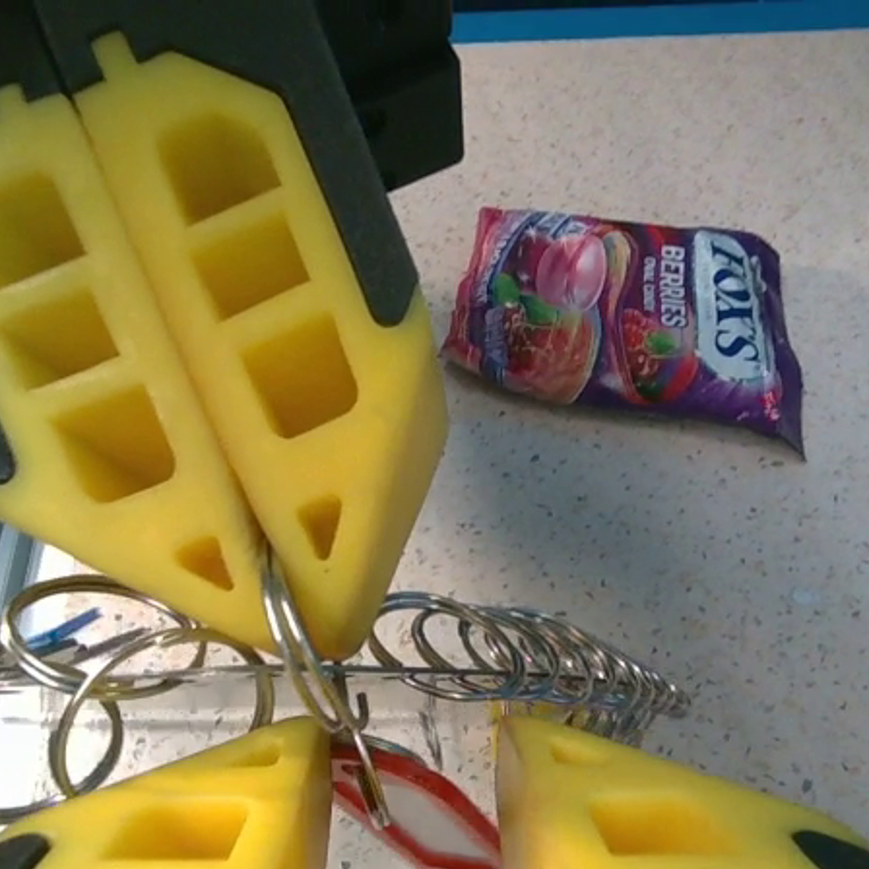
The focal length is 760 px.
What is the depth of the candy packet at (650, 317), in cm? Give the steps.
Real size ≈ 15.7 cm
Edge pixels: (463, 279), (790, 346)
Size in the image = √((790 − 463)² + (346 − 279)²) = 334 px
Depth = focal length × real size / size in the image = 760 × 15.7 / 334 = 35.7 cm
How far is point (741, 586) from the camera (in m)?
0.292
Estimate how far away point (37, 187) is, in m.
0.078
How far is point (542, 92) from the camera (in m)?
0.512
